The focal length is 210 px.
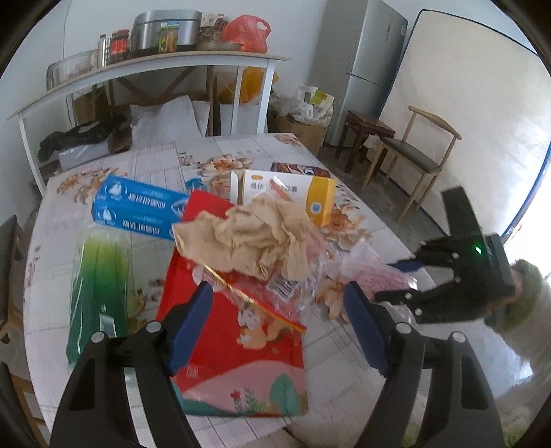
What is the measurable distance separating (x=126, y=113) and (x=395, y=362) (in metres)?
1.562

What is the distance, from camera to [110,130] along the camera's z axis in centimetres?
67.2

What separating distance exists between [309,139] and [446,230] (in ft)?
4.069

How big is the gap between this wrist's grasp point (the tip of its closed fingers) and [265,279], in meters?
0.056

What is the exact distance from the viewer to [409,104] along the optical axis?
1.236 metres

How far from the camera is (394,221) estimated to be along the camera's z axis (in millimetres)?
1196

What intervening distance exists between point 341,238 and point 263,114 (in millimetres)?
668

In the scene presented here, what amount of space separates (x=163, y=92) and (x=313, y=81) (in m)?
1.414

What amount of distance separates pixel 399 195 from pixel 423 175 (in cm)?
53.2

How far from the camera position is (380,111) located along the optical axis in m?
1.567

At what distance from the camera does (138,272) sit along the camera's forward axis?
21.1cm

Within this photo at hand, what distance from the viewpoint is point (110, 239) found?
0.166 m

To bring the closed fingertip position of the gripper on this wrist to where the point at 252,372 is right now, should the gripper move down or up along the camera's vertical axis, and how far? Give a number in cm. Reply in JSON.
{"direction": "down", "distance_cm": 8.0}

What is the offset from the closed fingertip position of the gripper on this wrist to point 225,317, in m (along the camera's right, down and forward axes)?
(-0.043, 0.037, 0.036)

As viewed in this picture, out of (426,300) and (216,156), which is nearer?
(426,300)

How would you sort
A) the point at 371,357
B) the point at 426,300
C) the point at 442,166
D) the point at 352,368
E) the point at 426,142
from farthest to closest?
the point at 426,142
the point at 442,166
the point at 352,368
the point at 426,300
the point at 371,357

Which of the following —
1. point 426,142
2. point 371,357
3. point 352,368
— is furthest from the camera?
point 426,142

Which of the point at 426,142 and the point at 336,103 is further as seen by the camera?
the point at 336,103

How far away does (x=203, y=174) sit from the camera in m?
0.370

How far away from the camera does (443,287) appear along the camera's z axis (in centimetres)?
14.6

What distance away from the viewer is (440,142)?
107.1 cm

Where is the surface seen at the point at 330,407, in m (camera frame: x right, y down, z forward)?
(0.051, 0.162, 0.142)

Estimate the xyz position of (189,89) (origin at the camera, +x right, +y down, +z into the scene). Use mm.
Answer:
(-725, -1207, 1375)

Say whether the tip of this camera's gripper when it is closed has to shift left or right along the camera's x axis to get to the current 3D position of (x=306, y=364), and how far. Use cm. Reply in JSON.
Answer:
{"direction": "right", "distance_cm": 3.0}

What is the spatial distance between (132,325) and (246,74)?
1.638m

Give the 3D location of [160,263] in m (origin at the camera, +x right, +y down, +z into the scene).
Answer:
(-0.138, 0.037, 0.225)

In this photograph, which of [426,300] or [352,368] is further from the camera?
[352,368]
